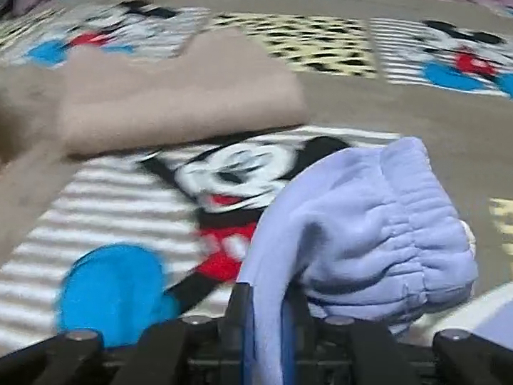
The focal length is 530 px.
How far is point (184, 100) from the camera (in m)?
0.498
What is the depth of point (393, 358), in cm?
8.9
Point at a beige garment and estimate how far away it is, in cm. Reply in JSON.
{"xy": [224, 85], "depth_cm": 52.1}
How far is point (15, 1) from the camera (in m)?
1.389
